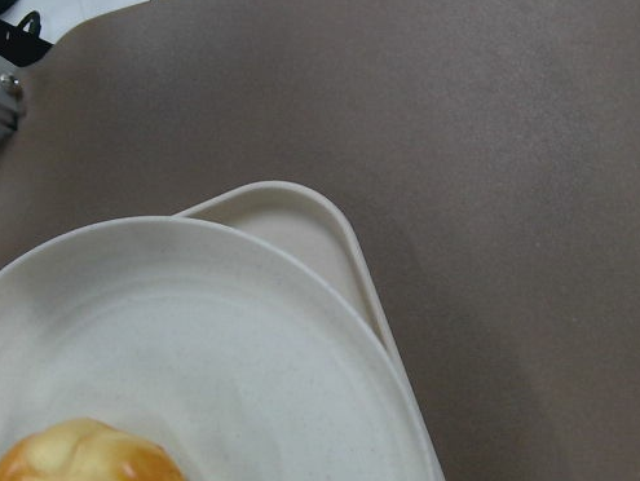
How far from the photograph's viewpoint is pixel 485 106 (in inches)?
8.63

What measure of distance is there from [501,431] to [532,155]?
96 mm

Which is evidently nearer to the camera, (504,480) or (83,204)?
(504,480)

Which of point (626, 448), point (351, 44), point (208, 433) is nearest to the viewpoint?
point (626, 448)

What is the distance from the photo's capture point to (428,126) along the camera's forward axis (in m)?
0.223

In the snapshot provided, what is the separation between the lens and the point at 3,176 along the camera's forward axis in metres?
0.261

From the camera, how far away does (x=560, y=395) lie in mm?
194

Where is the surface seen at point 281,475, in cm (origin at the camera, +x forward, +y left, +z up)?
(20.1, 1.3, -8.0)

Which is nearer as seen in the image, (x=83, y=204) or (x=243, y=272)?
(x=243, y=272)

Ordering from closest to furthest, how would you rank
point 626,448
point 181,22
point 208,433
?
point 626,448, point 208,433, point 181,22

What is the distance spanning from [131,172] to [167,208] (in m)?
0.024

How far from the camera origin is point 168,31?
0.258 meters

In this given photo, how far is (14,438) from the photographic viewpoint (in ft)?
0.738

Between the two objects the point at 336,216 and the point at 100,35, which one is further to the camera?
the point at 100,35

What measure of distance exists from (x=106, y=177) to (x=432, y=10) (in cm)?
14.7

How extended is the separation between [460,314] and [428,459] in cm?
5.0

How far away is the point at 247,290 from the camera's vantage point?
8.47 inches

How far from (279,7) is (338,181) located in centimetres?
8.0

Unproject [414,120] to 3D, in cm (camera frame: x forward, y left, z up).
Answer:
(22.5, -3.5, 4.5)

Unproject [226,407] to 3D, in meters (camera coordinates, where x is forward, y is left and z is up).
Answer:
(0.211, 0.033, -0.059)

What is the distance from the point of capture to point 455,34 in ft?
0.747

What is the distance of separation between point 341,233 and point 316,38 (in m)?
0.084

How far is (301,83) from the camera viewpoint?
23.9 centimetres
